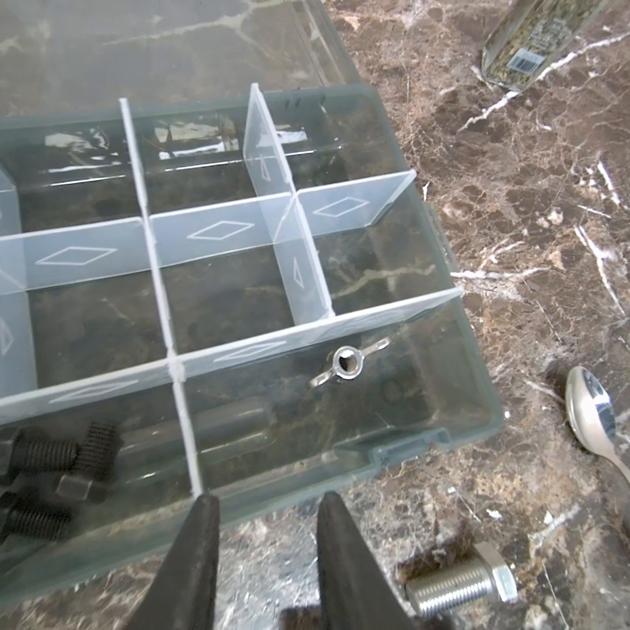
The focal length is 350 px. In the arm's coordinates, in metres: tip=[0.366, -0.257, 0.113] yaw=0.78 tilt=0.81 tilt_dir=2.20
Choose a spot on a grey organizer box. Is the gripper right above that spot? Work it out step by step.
Grey organizer box: pixel (227, 427)
Going straight down, the gripper lands at: (234, 482)
Gap right in the picture ≈ -0.004 m
Gap up in the picture ≈ 0.025 m
Picture right, in the arm's axes = (cos(yaw), sin(yaw)) = (cos(0.78), sin(0.78)) = (0.711, 0.703)
Picture up, in the arm's axes = (-sin(yaw), cos(yaw)) = (-0.703, 0.711)
Move = gap right × picture right + gap up × picture up = -0.004 × (0.711, 0.703) + 0.025 × (-0.703, 0.711) = (-0.020, 0.015) m
Goal = tip + move = (0.366, -0.257) + (-0.020, 0.015) = (0.346, -0.242) m
Length of the move = √((-0.020)² + 0.015²) = 0.025 m
Lined up (within 0.02 m)? 0.025 ≥ 0.02, so no
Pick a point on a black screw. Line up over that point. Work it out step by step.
Black screw: pixel (42, 521)
Going straight down, the gripper lands at: (234, 482)
Gap right in the picture ≈ -0.087 m
Gap up in the picture ≈ -0.012 m
Picture right, in the arm's axes = (cos(yaw), sin(yaw)) = (cos(0.78), sin(0.78)) = (0.711, 0.703)
Picture up, in the arm's axes = (-sin(yaw), cos(yaw)) = (-0.703, 0.711)
Move = gap right × picture right + gap up × picture up = -0.087 × (0.711, 0.703) + (-0.012) × (-0.703, 0.711) = (-0.053, -0.070) m
Goal = tip + move = (0.366, -0.257) + (-0.053, -0.070) = (0.313, -0.327) m
Length of the move = √((-0.053)² + (-0.070)²) = 0.088 m
Lined up to begin with (within 0.02 m)? 0.088 ≥ 0.02, so no
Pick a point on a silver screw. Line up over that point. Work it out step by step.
Silver screw: pixel (479, 578)
Going straight down, the gripper lands at: (234, 482)
Gap right in the picture ≈ 0.125 m
Gap up in the picture ≈ -0.045 m
Picture right, in the arm's axes = (cos(yaw), sin(yaw)) = (cos(0.78), sin(0.78)) = (0.711, 0.703)
Picture up, in the arm's axes = (-sin(yaw), cos(yaw)) = (-0.703, 0.711)
Move = gap right × picture right + gap up × picture up = 0.125 × (0.711, 0.703) + (-0.045) × (-0.703, 0.711) = (0.121, 0.056) m
Goal = tip + move = (0.366, -0.257) + (0.121, 0.056) = (0.487, -0.201) m
Length of the move = √(0.121² + 0.056²) = 0.133 m
Lined up to begin with (within 0.02 m)? 0.133 ≥ 0.02, so no
